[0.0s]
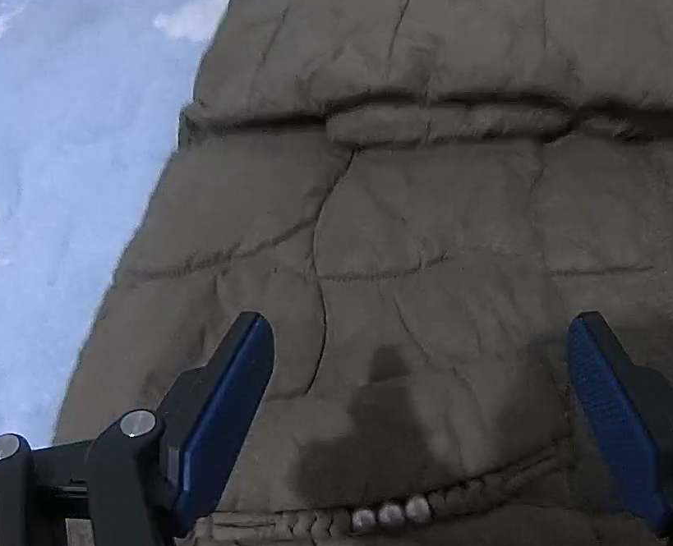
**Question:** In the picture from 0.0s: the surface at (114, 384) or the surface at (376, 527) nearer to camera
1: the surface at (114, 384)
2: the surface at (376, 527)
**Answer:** 2

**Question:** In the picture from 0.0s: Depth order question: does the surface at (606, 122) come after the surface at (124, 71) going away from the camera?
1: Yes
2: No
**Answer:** 2

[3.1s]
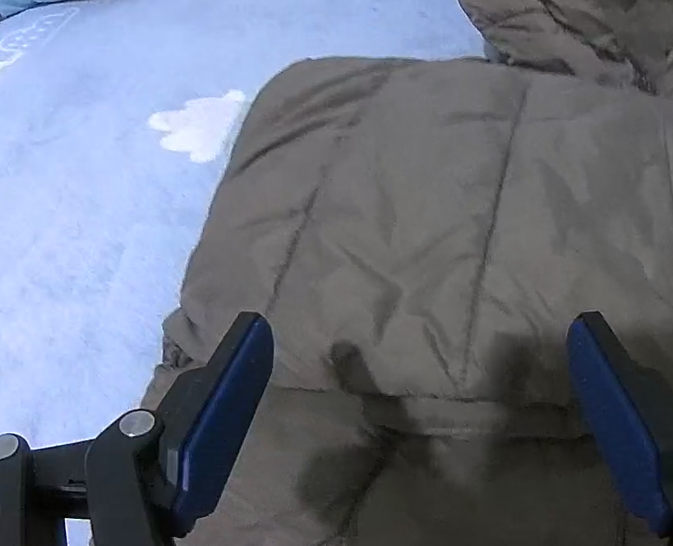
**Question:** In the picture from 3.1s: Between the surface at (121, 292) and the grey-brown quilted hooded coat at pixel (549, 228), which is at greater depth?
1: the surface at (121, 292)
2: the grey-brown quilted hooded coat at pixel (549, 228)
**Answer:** 1

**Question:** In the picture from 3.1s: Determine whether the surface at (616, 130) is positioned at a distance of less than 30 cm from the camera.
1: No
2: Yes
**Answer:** 2

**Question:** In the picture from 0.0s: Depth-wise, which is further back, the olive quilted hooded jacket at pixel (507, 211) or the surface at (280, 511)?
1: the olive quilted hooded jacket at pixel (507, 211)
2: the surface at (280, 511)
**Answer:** 1

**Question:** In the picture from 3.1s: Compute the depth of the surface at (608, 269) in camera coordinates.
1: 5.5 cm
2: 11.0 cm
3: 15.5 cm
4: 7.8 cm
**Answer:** 3

